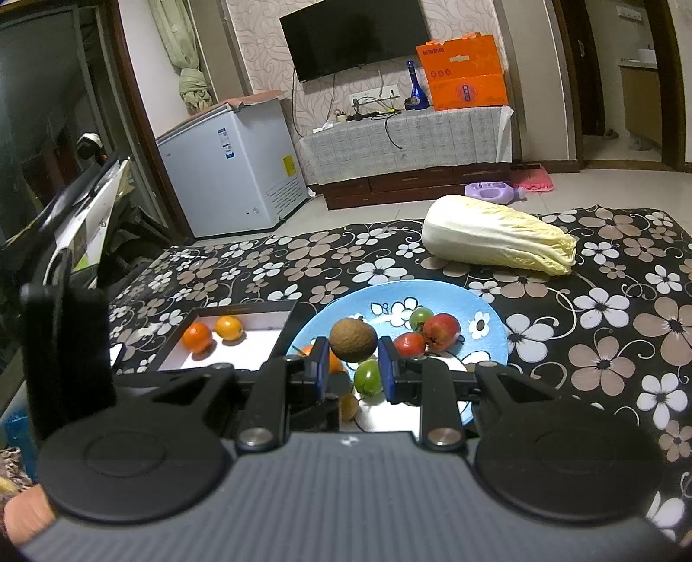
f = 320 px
Could you check which is nearer to the camera, the spot at pixel (138, 65) or the small brown fruit at (353, 340)?
small brown fruit at (353, 340)
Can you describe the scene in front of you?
My gripper is over a table with a dark patterned cloth, holding a round brown fruit above a blue plate of assorted produce. A shallow tray with two orange fruits sits to the left, and a large pale cabbage lies farther back on the right. Behind the table are a white chest freezer, a wall-mounted TV and an orange bag on a covered stand.
distance the spot at pixel (208, 120) and the small brown fruit at (353, 340)
Use feet.
6.6
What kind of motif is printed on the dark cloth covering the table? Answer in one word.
Flowers
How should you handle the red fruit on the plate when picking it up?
Grip it gently to avoid bruising.
